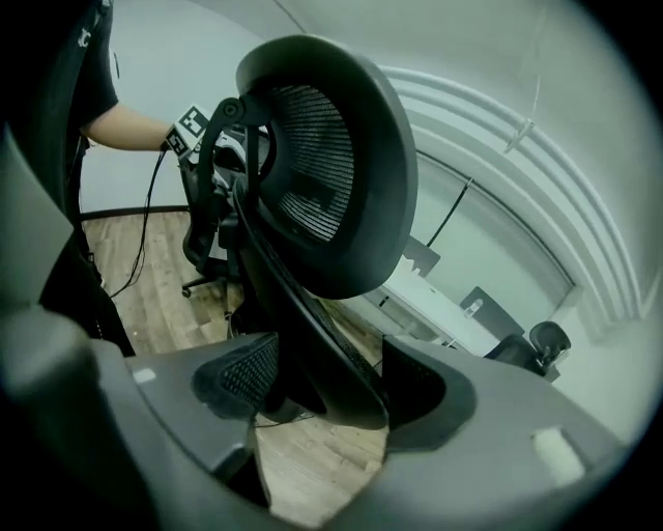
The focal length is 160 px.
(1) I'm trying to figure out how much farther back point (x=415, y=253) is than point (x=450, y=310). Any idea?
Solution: roughly 10.5 in
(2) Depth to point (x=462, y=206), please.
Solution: roughly 46.7 in
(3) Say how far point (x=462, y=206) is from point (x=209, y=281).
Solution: roughly 91.9 in
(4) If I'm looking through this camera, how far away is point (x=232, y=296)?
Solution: roughly 45.3 in
